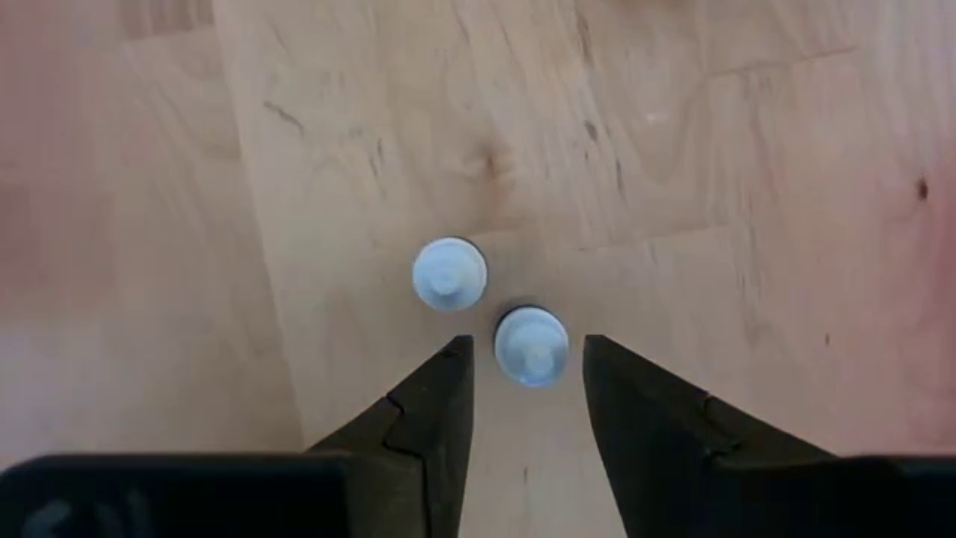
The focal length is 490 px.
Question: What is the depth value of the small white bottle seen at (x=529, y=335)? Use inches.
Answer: Approximately 4.5 inches.

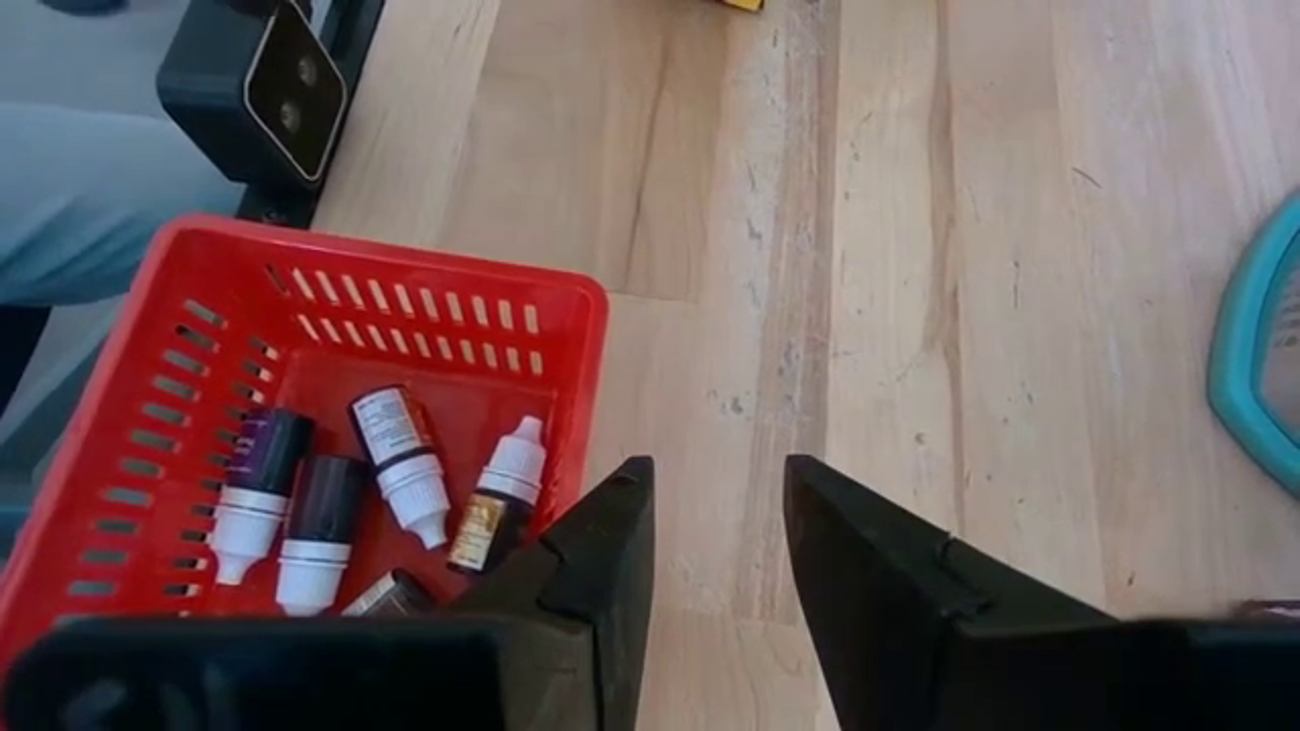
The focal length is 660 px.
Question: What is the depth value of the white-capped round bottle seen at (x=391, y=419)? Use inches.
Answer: Approximately 7.5 inches.

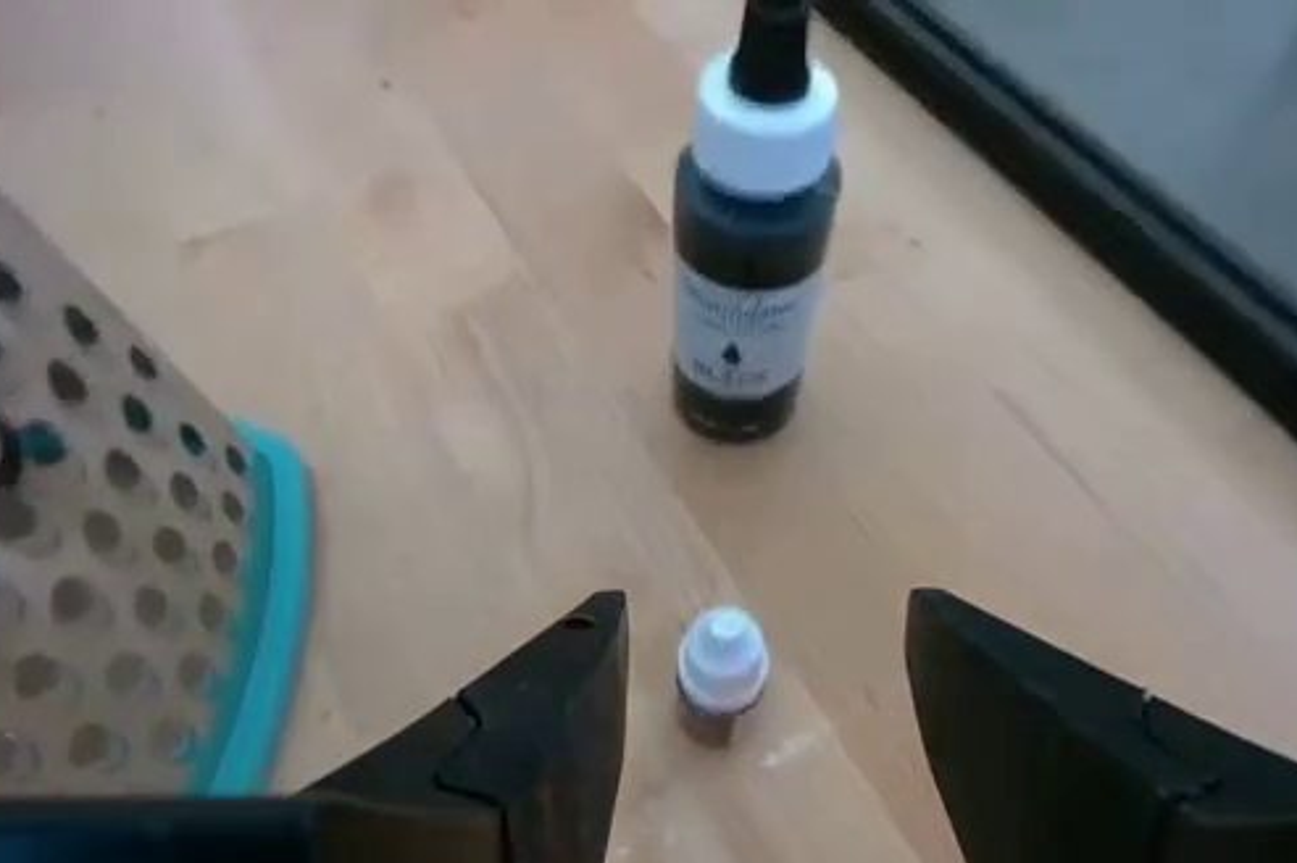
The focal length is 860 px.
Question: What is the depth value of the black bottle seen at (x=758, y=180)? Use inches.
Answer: Approximately 6.3 inches.

